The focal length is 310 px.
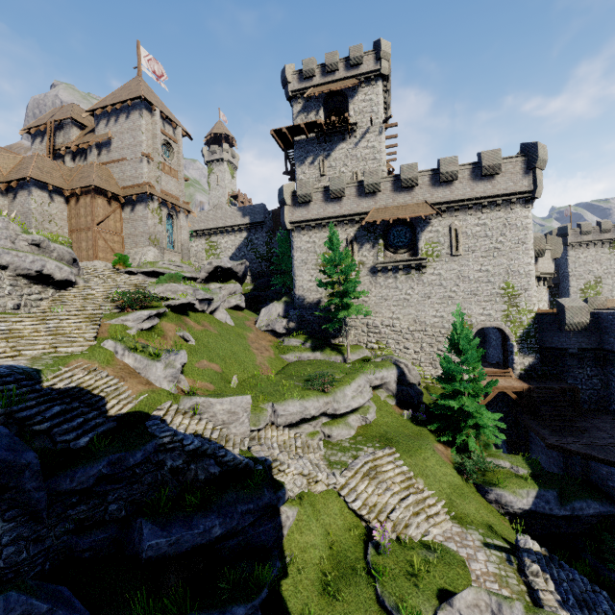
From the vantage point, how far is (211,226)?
45594 millimetres

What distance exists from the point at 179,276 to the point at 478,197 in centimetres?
2346

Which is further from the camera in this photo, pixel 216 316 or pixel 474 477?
pixel 216 316

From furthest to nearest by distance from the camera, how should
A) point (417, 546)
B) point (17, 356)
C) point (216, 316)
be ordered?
point (216, 316) > point (17, 356) > point (417, 546)

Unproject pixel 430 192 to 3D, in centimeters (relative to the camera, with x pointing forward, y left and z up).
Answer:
(2525, -1014, 943)

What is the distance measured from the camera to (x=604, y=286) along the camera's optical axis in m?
48.8

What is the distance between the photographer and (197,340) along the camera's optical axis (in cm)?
1966

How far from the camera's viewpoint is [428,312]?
2577 centimetres

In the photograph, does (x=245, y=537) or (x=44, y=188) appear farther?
(x=44, y=188)

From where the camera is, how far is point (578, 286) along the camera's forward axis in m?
49.8

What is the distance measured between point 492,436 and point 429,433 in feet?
10.6

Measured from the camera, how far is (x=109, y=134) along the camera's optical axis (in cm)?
2992

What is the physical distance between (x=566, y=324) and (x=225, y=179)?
6898cm

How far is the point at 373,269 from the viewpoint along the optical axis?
26.9m

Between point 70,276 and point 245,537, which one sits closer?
point 245,537

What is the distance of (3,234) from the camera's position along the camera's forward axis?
651 inches

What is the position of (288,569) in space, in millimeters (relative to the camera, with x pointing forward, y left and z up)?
(10445, 637, -8895)

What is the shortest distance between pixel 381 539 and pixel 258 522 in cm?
440

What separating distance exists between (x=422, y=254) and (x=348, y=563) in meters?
21.7

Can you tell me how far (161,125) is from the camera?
104 ft

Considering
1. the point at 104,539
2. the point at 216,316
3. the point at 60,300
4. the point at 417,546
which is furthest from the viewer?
the point at 216,316

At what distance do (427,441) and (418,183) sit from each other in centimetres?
1962

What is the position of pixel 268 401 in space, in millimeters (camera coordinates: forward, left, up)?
(16234, 2055, -4946)
